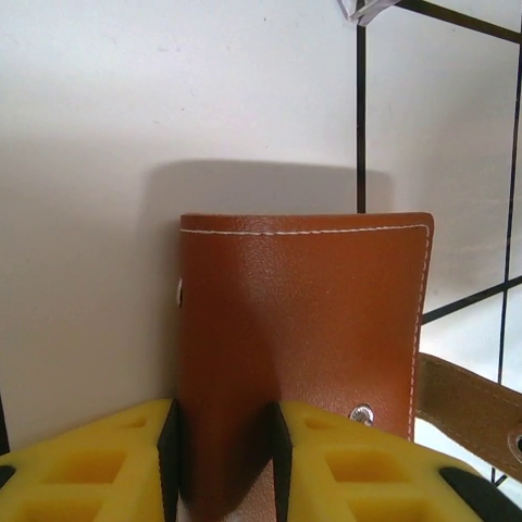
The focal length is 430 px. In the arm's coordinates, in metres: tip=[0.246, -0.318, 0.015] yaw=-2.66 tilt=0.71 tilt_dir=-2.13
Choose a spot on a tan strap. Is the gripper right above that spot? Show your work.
Tan strap: at (474, 410)
Spot straight below the gripper: (226, 420)
Offset right in the image ≈ 0.066 m
Offset up in the image ≈ -0.007 m, after correcting for the viewing angle (in raw pixels, the point is above the landing spot)
Image right, in the arm's axes = (cos(yaw), sin(yaw)) = (cos(-2.66), sin(-2.66)) = (-0.886, -0.463)
Image up, in the arm's axes = (-sin(yaw), cos(yaw)) = (0.463, -0.886)
Move = offset right × image right + offset up × image up = 0.066 × (-0.886, -0.463) + (-0.007) × (0.463, -0.886) = (-0.062, -0.024) m
Goal = tip + move = (0.246, -0.318) + (-0.062, -0.024) = (0.184, -0.342) m
Length of the move = √((-0.062)² + (-0.024)²) = 0.066 m
Lined up (within 0.02 m)? 0.066 ≥ 0.02, so no
